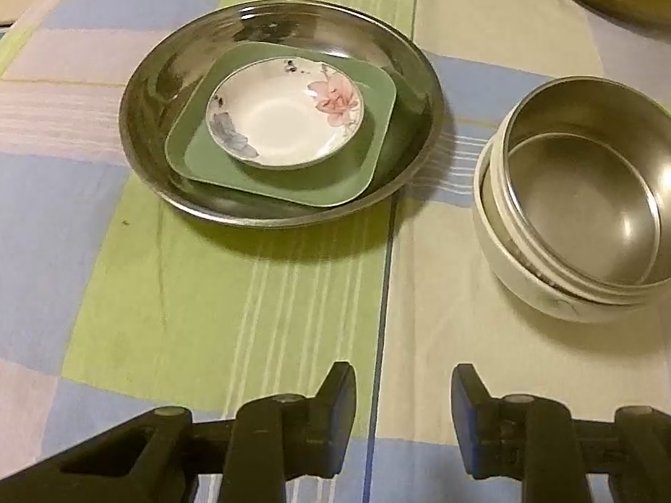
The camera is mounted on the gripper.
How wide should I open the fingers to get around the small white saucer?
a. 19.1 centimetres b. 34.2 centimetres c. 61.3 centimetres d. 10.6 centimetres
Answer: d
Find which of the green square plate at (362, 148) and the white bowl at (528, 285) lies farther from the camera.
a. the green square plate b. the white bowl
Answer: a
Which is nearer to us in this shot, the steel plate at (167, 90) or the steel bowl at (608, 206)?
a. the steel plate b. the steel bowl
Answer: b
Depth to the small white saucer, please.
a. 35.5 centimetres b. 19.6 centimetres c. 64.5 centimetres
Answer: a
